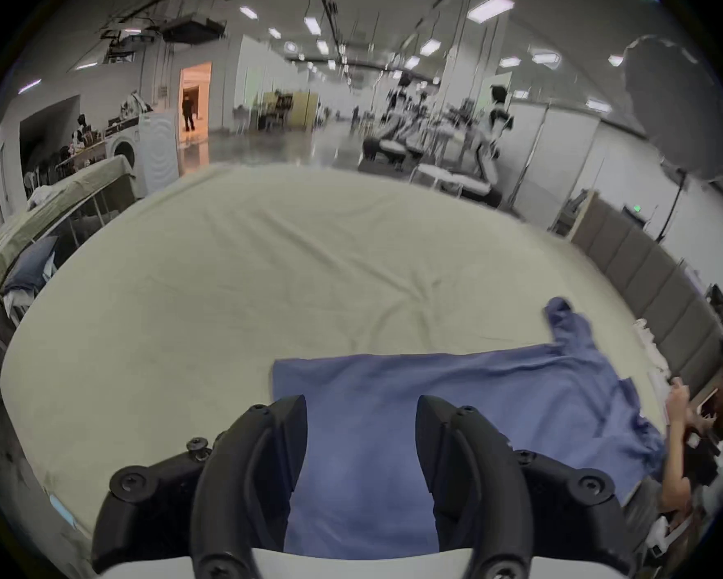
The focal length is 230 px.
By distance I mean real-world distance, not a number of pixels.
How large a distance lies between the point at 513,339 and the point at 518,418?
14.6 centimetres

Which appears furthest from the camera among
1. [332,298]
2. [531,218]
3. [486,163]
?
[531,218]

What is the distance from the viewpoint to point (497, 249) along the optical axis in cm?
58.8

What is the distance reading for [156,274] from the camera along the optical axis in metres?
0.286

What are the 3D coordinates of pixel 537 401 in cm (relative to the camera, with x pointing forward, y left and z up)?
(23.2, -23.9, -14.9)

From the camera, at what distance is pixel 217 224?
41.9cm

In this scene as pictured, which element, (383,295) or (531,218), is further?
(531,218)

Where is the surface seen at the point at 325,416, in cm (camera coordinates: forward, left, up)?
(19.6, 3.4, -11.8)

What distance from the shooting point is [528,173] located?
2533mm

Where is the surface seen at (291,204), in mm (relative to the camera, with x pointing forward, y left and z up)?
(538, 172, 211)

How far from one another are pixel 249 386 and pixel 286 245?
10.26 inches

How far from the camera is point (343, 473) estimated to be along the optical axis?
15.7 cm

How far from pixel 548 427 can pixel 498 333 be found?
0.551ft

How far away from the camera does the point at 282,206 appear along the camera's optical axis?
1.714 feet

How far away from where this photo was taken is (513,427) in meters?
0.200

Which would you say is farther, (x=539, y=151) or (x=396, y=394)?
(x=539, y=151)

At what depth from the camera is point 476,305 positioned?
1.213 feet

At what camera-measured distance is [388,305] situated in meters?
0.328

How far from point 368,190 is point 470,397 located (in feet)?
2.250

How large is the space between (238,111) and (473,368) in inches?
300.57

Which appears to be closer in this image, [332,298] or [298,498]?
[298,498]

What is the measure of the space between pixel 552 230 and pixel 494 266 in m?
2.689

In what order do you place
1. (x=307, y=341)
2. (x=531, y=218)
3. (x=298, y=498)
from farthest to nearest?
(x=531, y=218) > (x=307, y=341) > (x=298, y=498)
